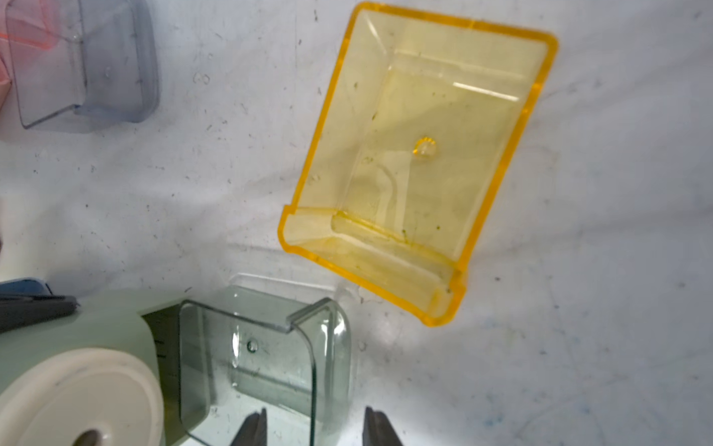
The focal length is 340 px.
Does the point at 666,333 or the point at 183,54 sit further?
the point at 183,54

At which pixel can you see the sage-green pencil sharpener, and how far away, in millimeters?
[19, 333], 91 millimeters

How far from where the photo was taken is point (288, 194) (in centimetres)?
12.6

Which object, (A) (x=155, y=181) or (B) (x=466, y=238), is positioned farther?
(A) (x=155, y=181)

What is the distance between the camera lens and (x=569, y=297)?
99mm

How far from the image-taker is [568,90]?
0.096m

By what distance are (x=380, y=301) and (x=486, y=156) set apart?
5.3 cm

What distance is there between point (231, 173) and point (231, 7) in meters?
0.058

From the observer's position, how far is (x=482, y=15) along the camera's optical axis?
3.97 inches

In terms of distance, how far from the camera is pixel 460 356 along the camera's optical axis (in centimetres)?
11.0

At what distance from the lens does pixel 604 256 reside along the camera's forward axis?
96 millimetres

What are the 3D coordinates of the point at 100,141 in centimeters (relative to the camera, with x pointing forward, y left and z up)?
(15.9, 13.1, 3.9)

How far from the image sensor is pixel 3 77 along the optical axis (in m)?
0.174

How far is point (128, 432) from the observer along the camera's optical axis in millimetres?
95

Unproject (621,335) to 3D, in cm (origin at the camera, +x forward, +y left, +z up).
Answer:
(9.6, -6.8, -2.8)

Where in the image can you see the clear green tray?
[265, 354]

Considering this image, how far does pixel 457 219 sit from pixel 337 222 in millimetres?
39

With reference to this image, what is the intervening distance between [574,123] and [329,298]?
0.284 ft

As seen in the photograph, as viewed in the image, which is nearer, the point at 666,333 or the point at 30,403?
the point at 30,403
